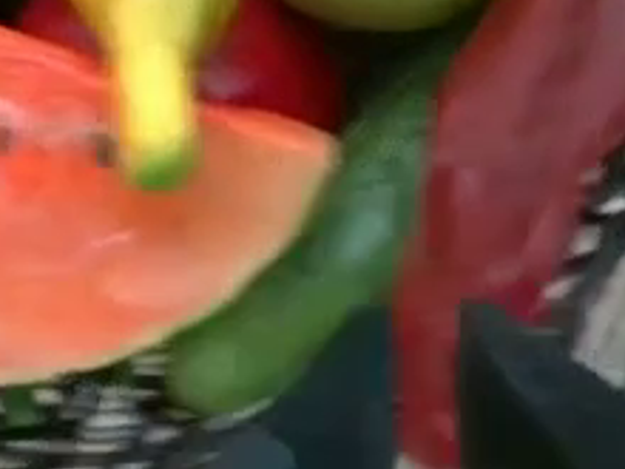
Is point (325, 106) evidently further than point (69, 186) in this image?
Yes

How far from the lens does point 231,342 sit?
18.8 centimetres

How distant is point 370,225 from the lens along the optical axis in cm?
19.2

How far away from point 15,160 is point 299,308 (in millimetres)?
64

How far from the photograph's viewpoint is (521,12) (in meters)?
0.164

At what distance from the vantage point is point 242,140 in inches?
6.74

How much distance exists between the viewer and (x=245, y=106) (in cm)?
18.2

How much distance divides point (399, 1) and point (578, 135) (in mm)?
44

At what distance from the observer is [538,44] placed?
0.161 meters

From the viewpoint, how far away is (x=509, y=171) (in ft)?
0.515

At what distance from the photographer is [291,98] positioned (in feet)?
0.626

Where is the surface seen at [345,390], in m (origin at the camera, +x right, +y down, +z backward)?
(0.003, 0.013, -0.080)

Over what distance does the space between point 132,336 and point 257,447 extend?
0.348 ft

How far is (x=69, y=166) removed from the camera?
16.1 cm

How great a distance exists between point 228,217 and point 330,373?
90 mm

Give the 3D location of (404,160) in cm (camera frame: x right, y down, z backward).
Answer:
(1.9, -1.6, -19.3)

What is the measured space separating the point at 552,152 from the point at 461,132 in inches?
0.65

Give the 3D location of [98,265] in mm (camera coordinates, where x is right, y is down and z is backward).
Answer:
(-38, 5, -167)

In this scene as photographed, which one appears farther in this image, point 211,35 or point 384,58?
point 384,58
